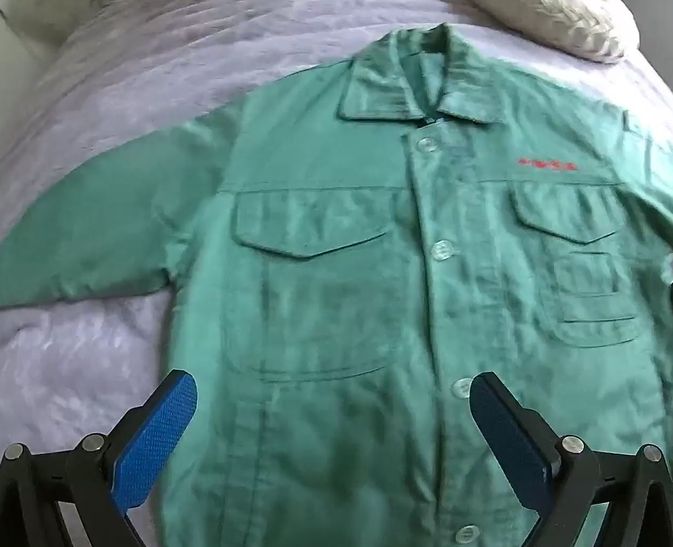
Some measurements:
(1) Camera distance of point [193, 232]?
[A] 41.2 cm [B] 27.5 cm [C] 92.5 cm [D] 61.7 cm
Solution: B
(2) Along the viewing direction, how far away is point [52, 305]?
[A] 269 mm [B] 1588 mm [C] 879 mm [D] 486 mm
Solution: A
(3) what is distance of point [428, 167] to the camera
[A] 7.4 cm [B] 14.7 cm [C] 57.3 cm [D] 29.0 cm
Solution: D
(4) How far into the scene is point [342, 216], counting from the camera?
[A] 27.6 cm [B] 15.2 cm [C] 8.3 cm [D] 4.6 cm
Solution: A
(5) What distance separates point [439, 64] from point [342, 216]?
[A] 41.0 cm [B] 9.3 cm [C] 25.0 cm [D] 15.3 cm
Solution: C
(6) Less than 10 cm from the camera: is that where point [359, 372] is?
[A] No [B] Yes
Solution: A
